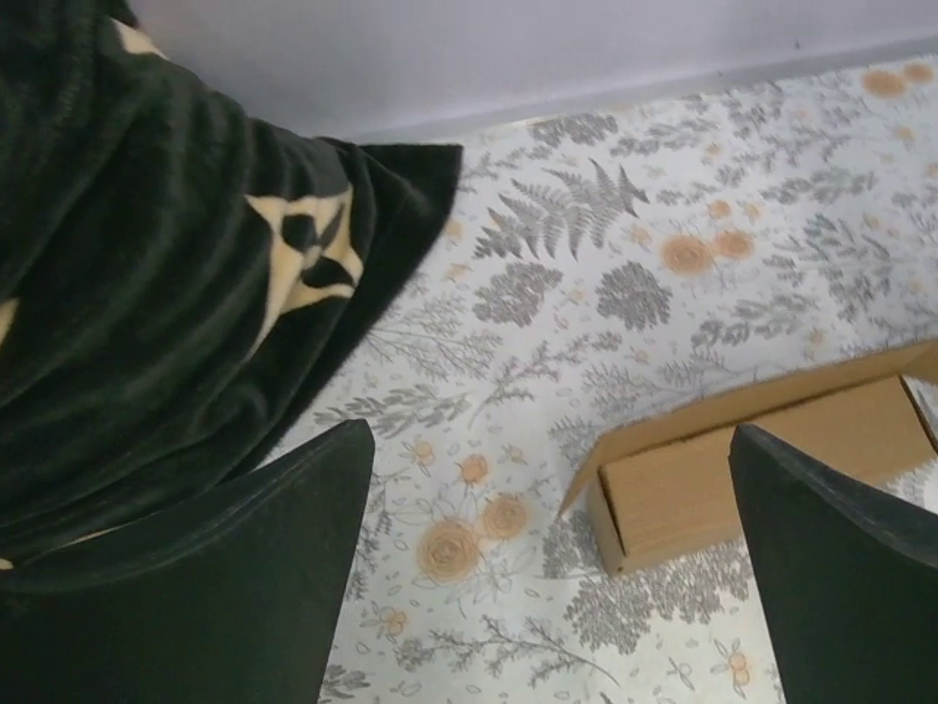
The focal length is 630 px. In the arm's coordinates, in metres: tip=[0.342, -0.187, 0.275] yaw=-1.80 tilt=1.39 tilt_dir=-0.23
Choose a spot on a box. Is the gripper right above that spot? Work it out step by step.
Box: pixel (839, 409)
Going straight down, the gripper lands at: (565, 607)
Offset right in the image ≈ 0.149 m
Offset up in the image ≈ 0.086 m
Image right, in the arm's axes = (cos(yaw), sin(yaw)) = (cos(-1.80), sin(-1.80)) = (-0.227, -0.974)
Image up, in the arm's axes = (-sin(yaw), cos(yaw)) = (0.974, -0.227)
Move = offset right × image right + offset up × image up = 0.149 × (-0.227, -0.974) + 0.086 × (0.974, -0.227) = (0.050, -0.165) m
Goal = tip + move = (0.342, -0.187) + (0.050, -0.165) = (0.392, -0.352) m
Length of the move = √(0.050² + (-0.165)²) = 0.172 m
Lined up (within 0.02 m)? 0.172 ≥ 0.02, so no
